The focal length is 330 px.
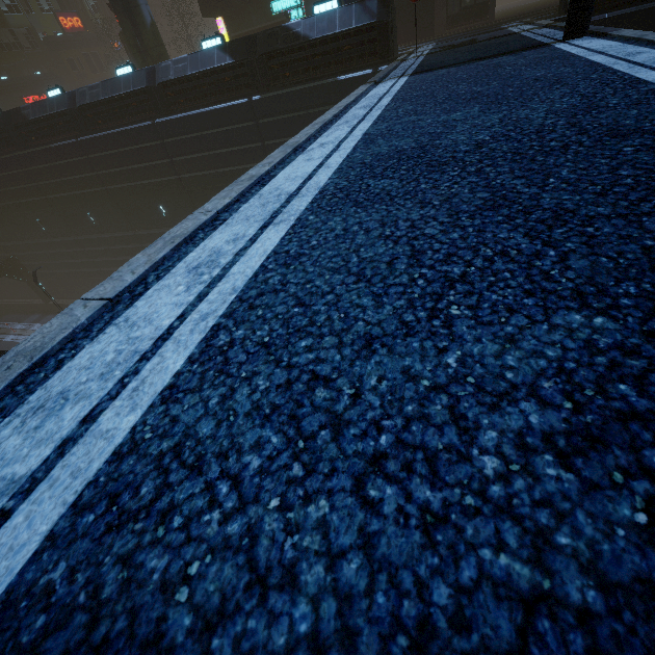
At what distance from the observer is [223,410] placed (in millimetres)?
1159

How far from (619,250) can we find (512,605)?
1.41 m

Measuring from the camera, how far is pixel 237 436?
41.9 inches

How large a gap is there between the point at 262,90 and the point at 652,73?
1619cm

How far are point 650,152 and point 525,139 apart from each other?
0.86 meters

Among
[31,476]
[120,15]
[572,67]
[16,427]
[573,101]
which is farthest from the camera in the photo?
[120,15]

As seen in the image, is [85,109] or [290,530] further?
[85,109]

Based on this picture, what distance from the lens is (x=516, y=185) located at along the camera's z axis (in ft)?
6.71

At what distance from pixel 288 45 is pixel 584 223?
57.2 ft

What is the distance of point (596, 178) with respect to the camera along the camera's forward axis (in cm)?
190

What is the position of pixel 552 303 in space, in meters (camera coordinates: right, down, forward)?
(0.83, -0.09, 1.22)

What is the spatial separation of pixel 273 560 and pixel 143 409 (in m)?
0.77

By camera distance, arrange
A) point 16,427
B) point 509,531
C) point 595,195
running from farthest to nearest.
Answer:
point 595,195 → point 16,427 → point 509,531

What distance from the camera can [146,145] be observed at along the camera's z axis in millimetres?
18702

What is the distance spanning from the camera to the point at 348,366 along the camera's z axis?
1.19 metres

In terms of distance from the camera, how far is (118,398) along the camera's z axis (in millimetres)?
1317

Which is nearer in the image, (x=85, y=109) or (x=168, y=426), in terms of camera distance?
(x=168, y=426)

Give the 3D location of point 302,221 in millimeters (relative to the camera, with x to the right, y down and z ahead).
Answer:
(-176, -734, 2310)

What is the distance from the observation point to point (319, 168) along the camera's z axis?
3.24 m

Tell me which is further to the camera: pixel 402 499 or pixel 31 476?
pixel 31 476

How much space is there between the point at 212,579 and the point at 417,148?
3.42 meters

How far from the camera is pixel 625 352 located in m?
1.00

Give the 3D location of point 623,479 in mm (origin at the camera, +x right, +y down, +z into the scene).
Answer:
(673, 346, 756)
